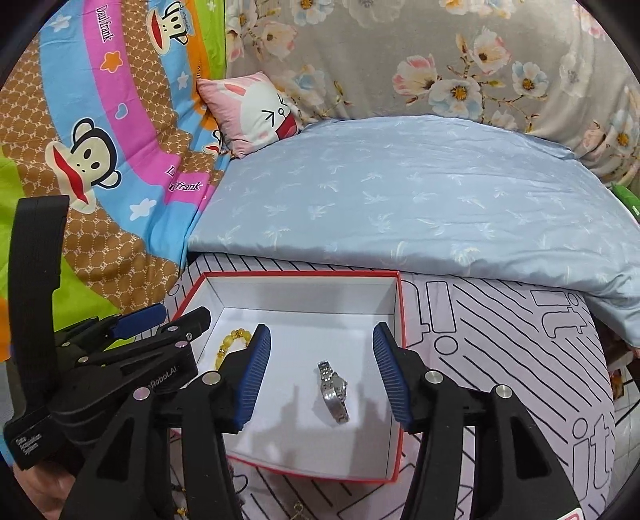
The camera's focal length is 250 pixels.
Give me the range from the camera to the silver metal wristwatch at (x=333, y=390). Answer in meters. 0.203m
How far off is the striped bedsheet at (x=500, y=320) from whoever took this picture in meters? 0.227m
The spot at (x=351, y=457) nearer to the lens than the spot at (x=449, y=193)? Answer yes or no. yes
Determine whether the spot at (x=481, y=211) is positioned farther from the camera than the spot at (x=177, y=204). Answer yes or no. no
